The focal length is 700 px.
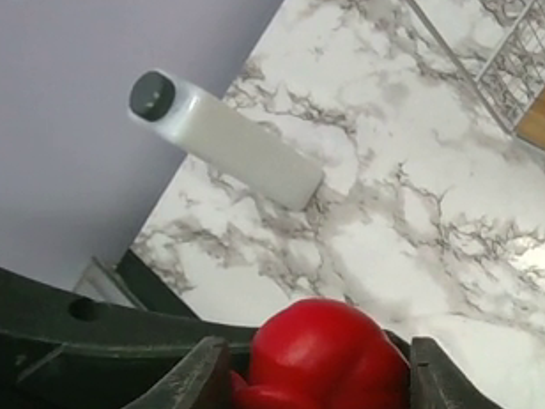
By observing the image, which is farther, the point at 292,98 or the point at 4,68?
the point at 292,98

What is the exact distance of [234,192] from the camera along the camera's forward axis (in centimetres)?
70.0

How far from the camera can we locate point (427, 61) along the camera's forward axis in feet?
1.990

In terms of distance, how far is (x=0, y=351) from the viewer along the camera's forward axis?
162mm

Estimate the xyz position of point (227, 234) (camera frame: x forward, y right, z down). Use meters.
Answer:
(0.687, -0.043, 0.030)

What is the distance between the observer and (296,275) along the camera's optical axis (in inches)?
24.22

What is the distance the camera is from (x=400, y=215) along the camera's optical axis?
568 millimetres

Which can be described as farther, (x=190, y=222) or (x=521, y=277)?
(x=190, y=222)

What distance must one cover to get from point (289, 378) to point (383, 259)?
0.443 m

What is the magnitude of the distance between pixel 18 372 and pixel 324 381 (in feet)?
0.250

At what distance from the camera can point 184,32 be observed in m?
0.739

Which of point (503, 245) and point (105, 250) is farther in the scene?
point (105, 250)

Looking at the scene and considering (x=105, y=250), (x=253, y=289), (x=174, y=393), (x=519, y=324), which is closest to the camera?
(x=174, y=393)

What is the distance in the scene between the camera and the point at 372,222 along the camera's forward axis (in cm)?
58.4

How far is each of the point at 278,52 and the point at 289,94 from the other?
58 millimetres

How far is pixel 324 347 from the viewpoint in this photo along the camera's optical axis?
13.2cm

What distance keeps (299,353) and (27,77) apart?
23.46 inches

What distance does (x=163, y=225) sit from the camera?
75.1 centimetres

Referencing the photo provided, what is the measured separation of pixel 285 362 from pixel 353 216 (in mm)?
472

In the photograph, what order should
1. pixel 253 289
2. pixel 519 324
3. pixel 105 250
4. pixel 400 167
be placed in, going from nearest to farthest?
1. pixel 519 324
2. pixel 400 167
3. pixel 253 289
4. pixel 105 250

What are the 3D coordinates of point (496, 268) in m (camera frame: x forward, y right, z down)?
(0.499, 0.166, 0.047)

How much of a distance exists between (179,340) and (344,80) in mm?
518

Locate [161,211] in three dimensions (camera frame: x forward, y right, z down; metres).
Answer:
(0.761, -0.116, 0.009)
